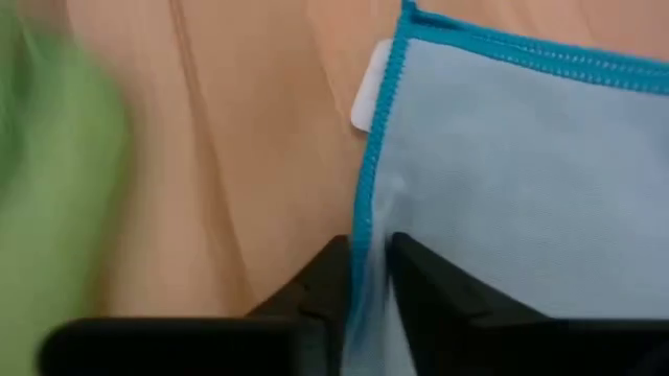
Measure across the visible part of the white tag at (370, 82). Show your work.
Physical size ≈ 3.3 cm
Edges: (358, 128), (381, 40)
Apparent size = √((381 − 358)² + (128 − 40)²) = 91 px
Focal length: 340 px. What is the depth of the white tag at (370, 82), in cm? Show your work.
Depth = focal length × physical size ÷ apparent size = 340 × 3.3 ÷ 91 = 12.3 cm
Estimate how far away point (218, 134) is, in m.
0.119
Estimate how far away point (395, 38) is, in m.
0.119
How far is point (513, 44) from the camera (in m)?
0.115
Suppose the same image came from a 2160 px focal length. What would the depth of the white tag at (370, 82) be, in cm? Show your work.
Depth = focal length × physical size ÷ apparent size = 2160 × 3.3 ÷ 91 = 78.3 cm
